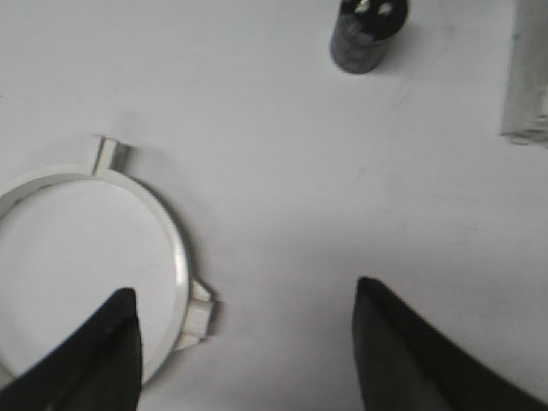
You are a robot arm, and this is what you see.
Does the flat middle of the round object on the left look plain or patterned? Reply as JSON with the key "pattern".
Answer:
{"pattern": "plain"}
Checking: how far is the cylinder at pixel (369, 22) from my camera right now in metres?
Answer:
0.234 m
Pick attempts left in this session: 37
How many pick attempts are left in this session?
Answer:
37 pick attempts
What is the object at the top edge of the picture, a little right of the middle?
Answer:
It is a short, dark cylinder with a shiny top.
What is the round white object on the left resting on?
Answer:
It is resting on a flat grey surface.
